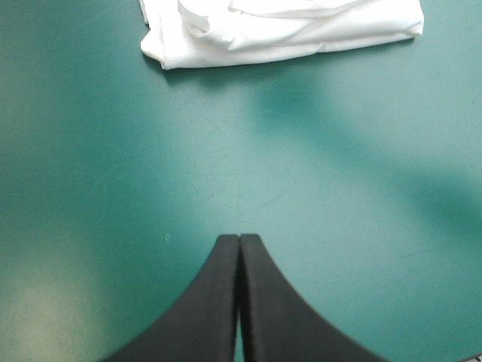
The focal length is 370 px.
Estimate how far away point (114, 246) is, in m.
0.32
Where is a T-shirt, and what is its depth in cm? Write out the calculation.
Position in the image: (285, 31)
Edges: (146, 35), (421, 35)
Size in the image = 421 - 146 = 275 px
Physical size ≈ 27.9 cm
Depth = focal length · physical size / size in the image = 370 · 27.9 / 275 = 37.5 cm
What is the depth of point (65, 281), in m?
0.31
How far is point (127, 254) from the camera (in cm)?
31.5
